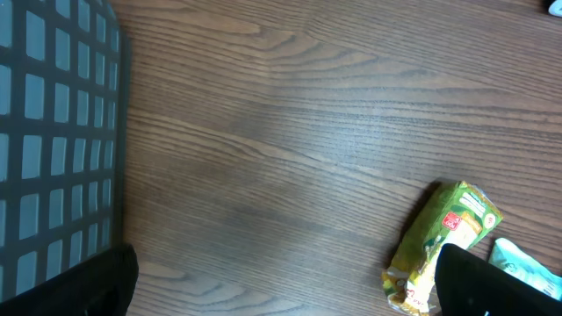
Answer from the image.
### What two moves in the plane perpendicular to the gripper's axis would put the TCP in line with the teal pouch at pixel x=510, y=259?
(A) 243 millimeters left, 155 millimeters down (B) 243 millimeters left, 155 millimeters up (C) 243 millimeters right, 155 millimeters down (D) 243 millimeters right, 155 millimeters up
C

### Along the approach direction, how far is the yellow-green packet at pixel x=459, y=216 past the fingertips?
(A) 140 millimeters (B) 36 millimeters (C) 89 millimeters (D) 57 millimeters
A

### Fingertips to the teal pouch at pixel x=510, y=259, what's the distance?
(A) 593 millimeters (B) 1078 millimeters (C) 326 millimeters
C

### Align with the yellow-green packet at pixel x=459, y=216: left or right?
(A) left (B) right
B

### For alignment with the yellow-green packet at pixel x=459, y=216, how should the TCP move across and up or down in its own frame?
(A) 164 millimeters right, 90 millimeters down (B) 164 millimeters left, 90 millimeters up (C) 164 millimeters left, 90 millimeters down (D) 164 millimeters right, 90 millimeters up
A

